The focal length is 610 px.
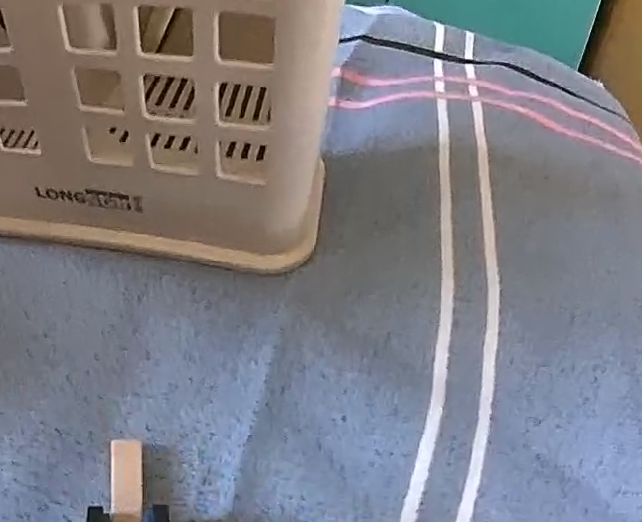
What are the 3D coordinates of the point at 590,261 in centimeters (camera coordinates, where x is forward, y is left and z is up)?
(16.6, -8.0, 0.3)

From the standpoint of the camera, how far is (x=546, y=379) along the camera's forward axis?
0.459ft

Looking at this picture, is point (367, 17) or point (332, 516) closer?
point (332, 516)

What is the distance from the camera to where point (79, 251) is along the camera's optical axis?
0.490ft

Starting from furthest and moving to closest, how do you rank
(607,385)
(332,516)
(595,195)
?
(595,195)
(607,385)
(332,516)

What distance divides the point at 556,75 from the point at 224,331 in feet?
0.58

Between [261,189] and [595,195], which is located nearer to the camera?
[261,189]

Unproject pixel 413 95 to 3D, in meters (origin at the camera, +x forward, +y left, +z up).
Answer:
(0.204, -0.034, 0.056)

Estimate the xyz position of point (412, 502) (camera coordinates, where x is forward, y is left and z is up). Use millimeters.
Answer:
(118, -21, -47)

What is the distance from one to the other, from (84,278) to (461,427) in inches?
3.82

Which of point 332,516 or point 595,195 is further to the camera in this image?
point 595,195

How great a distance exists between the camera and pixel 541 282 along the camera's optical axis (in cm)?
15.8

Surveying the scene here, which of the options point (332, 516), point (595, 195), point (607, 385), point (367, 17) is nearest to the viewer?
point (332, 516)

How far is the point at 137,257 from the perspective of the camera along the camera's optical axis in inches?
5.93

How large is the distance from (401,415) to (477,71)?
0.14m

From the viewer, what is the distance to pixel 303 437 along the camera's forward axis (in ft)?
0.41

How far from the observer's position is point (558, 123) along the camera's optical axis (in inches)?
8.11

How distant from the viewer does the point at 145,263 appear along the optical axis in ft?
0.49

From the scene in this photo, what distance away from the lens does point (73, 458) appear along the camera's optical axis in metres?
0.11

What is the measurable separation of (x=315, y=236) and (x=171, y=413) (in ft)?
0.20

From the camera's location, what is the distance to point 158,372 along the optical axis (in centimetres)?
13.0

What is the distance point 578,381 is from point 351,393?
0.193 ft

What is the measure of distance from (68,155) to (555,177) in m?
0.14
